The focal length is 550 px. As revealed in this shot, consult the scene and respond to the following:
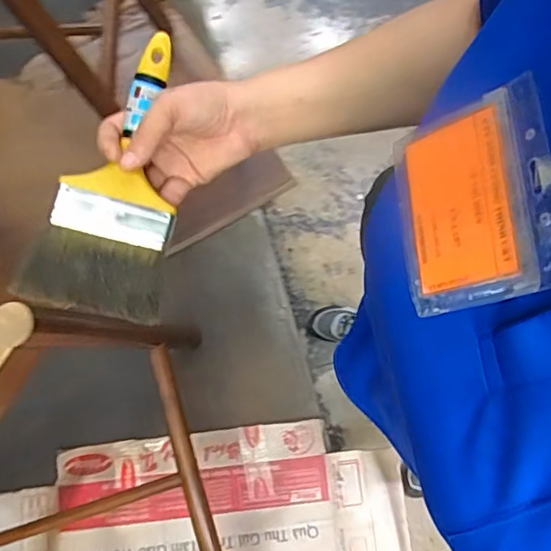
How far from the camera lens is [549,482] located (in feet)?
0.754

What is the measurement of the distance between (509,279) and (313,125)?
273 mm

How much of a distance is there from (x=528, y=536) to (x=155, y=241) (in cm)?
33.9

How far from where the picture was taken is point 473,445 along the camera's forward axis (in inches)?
10.34

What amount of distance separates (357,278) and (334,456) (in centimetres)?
60.0

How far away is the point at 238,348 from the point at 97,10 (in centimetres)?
81.2

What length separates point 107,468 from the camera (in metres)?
1.025

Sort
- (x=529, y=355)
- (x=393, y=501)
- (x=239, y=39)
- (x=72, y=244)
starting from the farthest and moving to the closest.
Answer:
(x=239, y=39) > (x=393, y=501) > (x=72, y=244) > (x=529, y=355)

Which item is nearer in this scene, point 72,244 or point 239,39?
point 72,244

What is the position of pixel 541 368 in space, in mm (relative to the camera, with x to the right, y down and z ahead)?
(115, 40, 230)

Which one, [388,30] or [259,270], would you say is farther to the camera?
[259,270]

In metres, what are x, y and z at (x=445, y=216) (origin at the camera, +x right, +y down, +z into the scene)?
(0.086, -0.030, 0.272)

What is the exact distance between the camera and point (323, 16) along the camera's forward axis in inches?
65.53

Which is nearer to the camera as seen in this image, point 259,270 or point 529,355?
point 529,355

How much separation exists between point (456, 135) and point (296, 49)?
153.4 cm

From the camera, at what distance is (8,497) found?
1017 mm

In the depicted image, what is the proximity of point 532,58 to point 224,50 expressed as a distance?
5.138 feet

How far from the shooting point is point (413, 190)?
28.7cm

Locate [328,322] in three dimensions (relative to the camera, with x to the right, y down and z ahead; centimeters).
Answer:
(14.0, 12.3, 143.0)

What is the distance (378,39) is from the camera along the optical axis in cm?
44.7

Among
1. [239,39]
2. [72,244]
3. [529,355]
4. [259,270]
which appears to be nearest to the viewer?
[529,355]

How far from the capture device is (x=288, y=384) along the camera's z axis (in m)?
1.048

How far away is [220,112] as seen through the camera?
45.6 cm
